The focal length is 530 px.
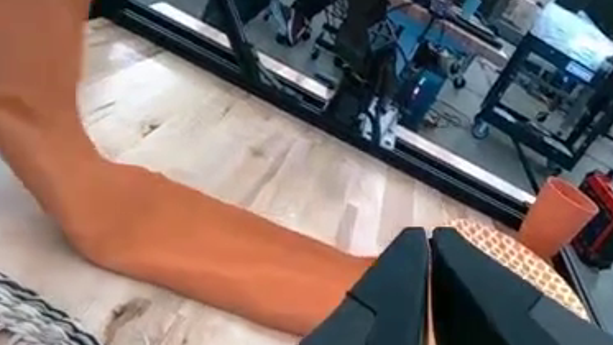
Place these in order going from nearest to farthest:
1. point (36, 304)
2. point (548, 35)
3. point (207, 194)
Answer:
point (36, 304) → point (207, 194) → point (548, 35)

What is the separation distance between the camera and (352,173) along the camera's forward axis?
69.7cm

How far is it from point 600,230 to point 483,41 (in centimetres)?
124.6

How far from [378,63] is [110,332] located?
498 millimetres

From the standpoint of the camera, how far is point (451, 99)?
3742 millimetres

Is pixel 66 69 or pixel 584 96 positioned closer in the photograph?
pixel 66 69

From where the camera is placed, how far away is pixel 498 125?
359.0cm

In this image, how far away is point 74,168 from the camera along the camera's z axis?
406mm

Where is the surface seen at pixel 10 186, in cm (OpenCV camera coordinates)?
(-22.1, 1.0, 43.0)

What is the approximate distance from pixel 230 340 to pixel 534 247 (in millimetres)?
507

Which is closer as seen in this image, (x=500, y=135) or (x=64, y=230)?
(x=64, y=230)

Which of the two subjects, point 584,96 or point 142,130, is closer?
point 142,130

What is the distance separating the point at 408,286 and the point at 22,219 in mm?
394

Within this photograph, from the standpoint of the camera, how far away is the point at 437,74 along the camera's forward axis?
2.879m

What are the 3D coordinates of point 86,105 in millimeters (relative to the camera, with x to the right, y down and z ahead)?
(-222, -68, 571)

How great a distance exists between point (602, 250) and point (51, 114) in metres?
3.007

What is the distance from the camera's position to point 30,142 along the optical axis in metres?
0.381

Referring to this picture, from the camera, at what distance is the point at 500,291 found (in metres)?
0.072

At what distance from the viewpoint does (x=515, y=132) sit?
140.63 inches

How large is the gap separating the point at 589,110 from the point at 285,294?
11.892 ft

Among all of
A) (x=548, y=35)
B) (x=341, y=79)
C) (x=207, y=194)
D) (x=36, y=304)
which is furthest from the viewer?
(x=548, y=35)

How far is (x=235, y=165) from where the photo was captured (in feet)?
1.941

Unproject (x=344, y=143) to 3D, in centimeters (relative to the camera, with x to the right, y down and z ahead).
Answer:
(5.7, -4.2, 77.2)
